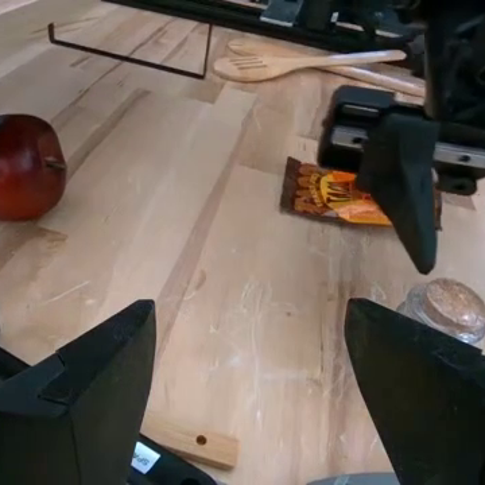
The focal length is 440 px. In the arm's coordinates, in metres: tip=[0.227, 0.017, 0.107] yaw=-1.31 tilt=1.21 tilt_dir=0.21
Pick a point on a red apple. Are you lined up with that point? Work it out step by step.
Red apple: pixel (8, 167)
Going straight down, the gripper lands: below the picture
Error right in the picture ≈ -0.119 m
Error up in the picture ≈ 0.156 m
Picture right, in the arm's axes = (cos(yaw), sin(yaw)) = (cos(-1.31), sin(-1.31)) = (0.258, -0.966)
Picture up, in the arm's axes = (-sin(yaw), cos(yaw)) = (0.966, 0.258)
Move = error right × picture right + error up × picture up = -0.119 × (0.258, -0.966) + 0.156 × (0.966, 0.258) = (0.120, 0.155) m
New position = tip + move = (0.227, 0.017) + (0.120, 0.155) = (0.347, 0.172) m
Length of the move = √(0.120² + 0.155²) = 0.196 m
Lined up (within 0.02 m)? 0.196 ≥ 0.02, so no
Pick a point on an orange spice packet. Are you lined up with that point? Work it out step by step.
Orange spice packet: pixel (340, 196)
Going straight down, the gripper lands: below the picture
Error right in the picture ≈ 0.117 m
Error up in the picture ≈ 0.230 m
Picture right, in the arm's axes = (cos(yaw), sin(yaw)) = (cos(-1.31), sin(-1.31)) = (0.258, -0.966)
Picture up, in the arm's axes = (-sin(yaw), cos(yaw)) = (0.966, 0.258)
Move = error right × picture right + error up × picture up = 0.117 × (0.258, -0.966) + 0.230 × (0.966, 0.258) = (0.252, -0.054) m
New position = tip + move = (0.227, 0.017) + (0.252, -0.054) = (0.479, -0.037) m
Length of the move = √(0.252² + (-0.054)²) = 0.258 m
Lined up (within 0.02 m)? 0.258 ≥ 0.02, so no
